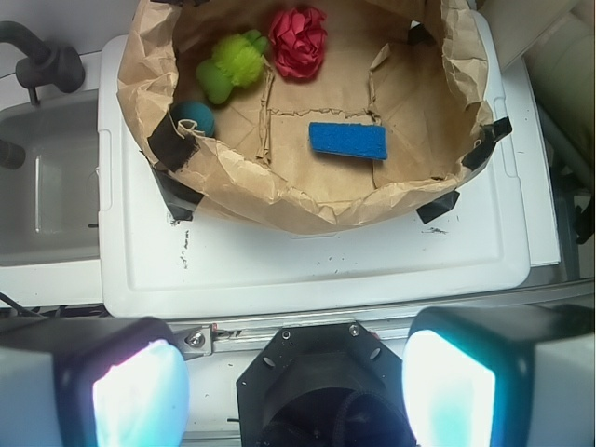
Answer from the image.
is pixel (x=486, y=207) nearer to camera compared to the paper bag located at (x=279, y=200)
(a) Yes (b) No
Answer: (b)
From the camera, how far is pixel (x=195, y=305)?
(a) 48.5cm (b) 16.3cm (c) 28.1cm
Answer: (c)
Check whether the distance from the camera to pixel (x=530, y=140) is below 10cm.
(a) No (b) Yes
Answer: (a)
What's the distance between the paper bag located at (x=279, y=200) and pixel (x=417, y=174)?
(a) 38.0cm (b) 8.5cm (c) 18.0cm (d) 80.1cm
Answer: (c)
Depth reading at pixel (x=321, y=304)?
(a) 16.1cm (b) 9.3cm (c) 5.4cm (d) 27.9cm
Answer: (d)
